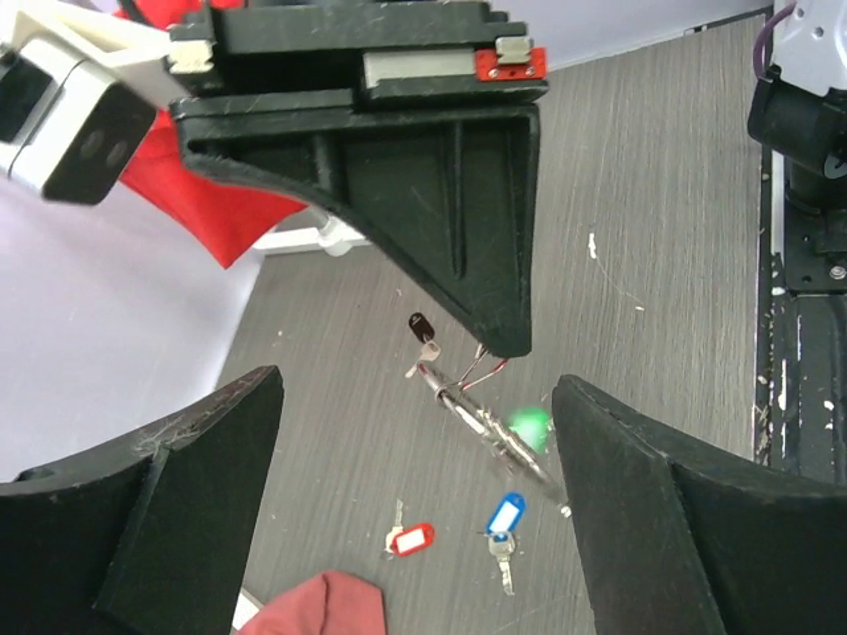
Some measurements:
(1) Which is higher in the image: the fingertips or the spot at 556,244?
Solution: the spot at 556,244
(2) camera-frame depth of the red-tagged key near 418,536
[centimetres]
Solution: 51cm
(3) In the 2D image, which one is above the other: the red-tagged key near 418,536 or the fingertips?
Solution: the fingertips
